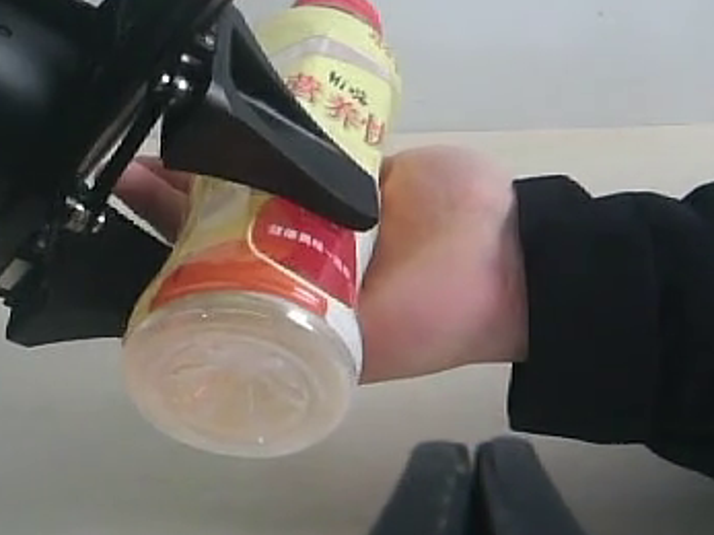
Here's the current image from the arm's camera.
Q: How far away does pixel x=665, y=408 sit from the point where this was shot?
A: 322 mm.
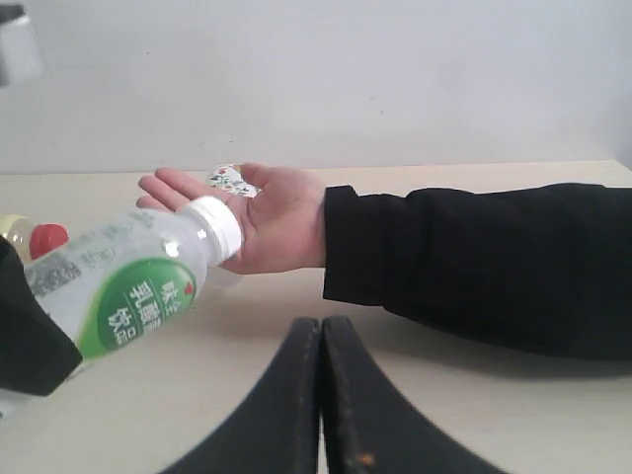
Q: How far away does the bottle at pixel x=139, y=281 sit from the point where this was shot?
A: 219 mm.
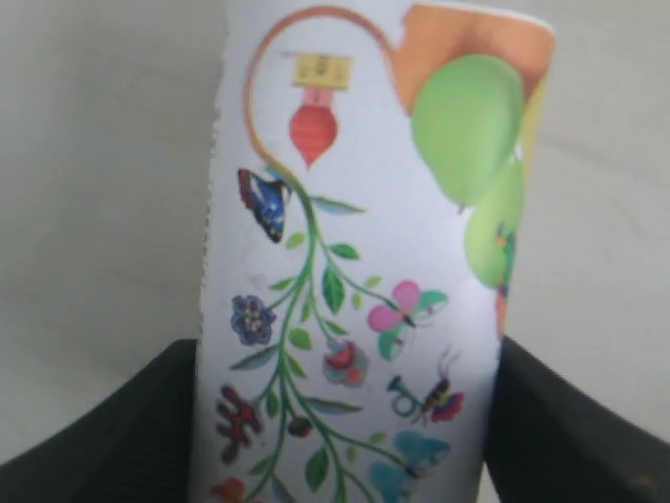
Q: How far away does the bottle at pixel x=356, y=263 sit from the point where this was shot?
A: 87 mm.
